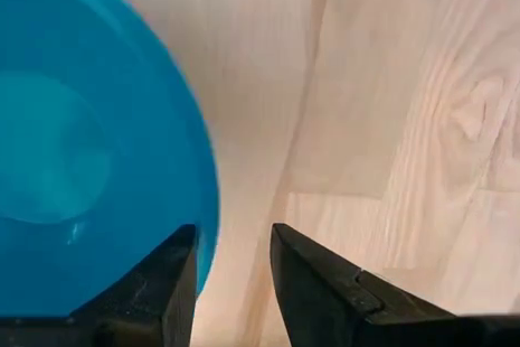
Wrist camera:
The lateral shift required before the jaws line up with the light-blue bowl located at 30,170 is 9cm left.
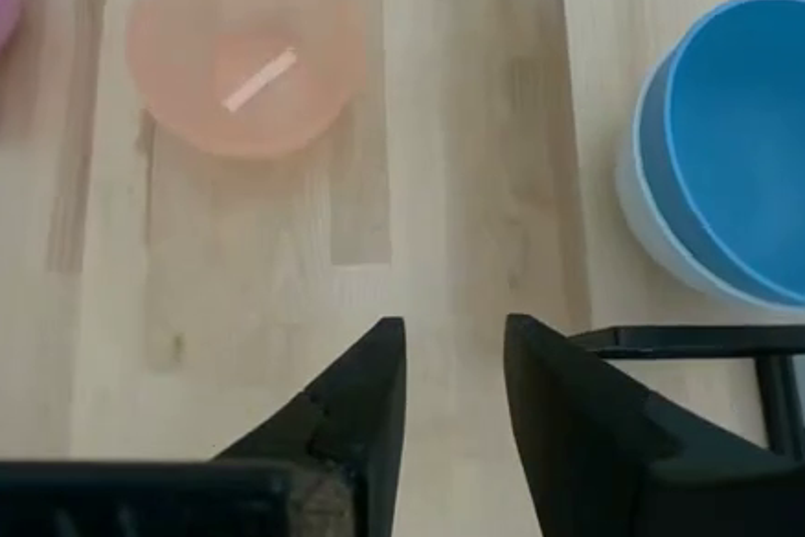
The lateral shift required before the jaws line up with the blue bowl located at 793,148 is 21cm right.
